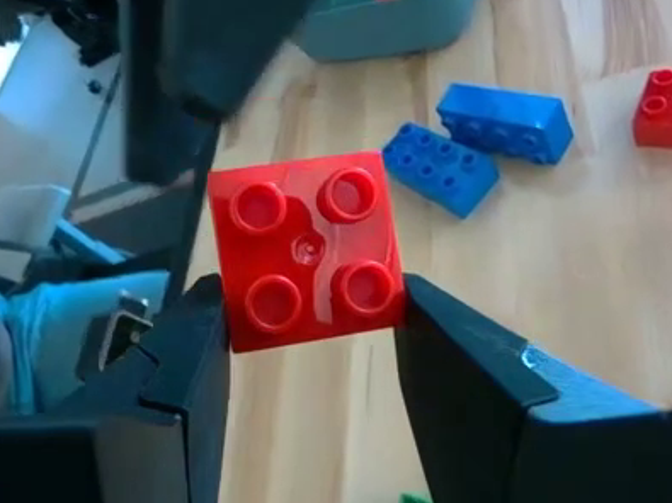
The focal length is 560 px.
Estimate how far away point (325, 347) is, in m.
0.314
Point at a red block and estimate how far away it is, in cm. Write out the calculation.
Location: (300, 209)
Opposite edges: (293, 161), (321, 339)
Apparent size = sqrt((321 - 293)**2 + (339 - 161)**2) = 180 px
Physical size ~ 3.1 cm
Depth = focal length * physical size / apparent size = 560 * 3.1 / 180 = 9.6 cm
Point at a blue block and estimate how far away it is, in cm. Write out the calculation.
Location: (439, 167)
Opposite edges: (392, 140), (487, 193)
Apparent size = sqrt((487 - 392)**2 + (193 - 140)**2) = 109 px
Physical size ~ 6.3 cm
Depth = focal length * physical size / apparent size = 560 * 6.3 / 109 = 32.4 cm
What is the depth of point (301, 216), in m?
0.095
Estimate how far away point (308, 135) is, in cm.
41.3
